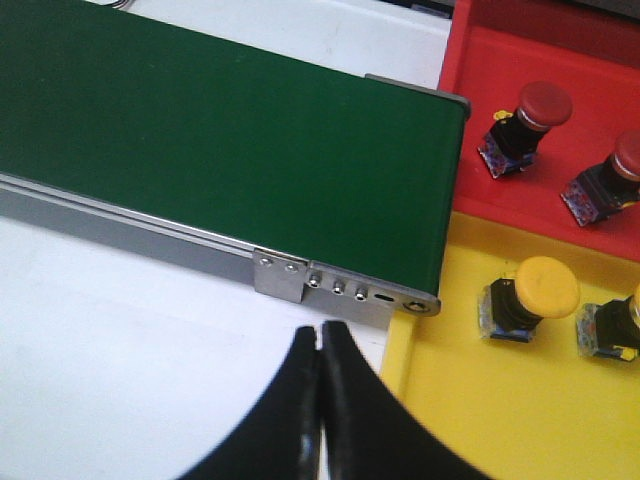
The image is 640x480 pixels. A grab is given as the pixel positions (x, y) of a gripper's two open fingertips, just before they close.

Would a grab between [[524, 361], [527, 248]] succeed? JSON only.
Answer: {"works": true}

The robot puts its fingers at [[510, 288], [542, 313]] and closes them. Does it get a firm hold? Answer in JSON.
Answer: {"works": false, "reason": "too_narrow"}

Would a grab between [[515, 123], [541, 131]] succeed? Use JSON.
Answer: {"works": false, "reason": "too_narrow"}

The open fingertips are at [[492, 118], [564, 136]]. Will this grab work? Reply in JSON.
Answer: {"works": true}

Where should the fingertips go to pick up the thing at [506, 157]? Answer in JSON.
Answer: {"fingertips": [[494, 106], [565, 147]]}

